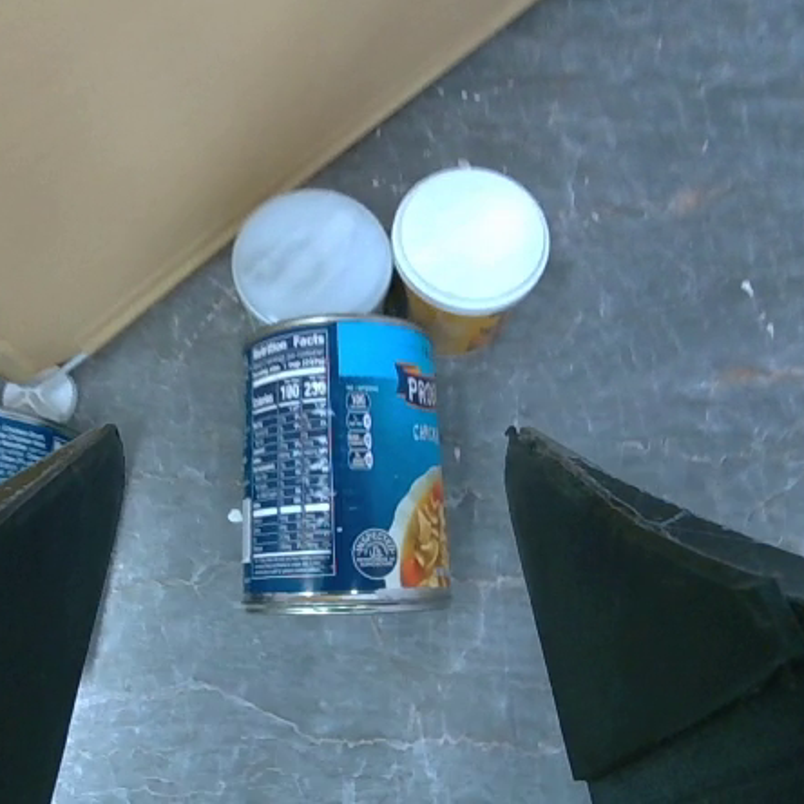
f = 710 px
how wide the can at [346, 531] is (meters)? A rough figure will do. I'd estimate 0.08 m.
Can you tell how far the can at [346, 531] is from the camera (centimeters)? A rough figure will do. The depth is 25 cm.
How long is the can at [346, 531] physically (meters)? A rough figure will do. close to 0.11 m
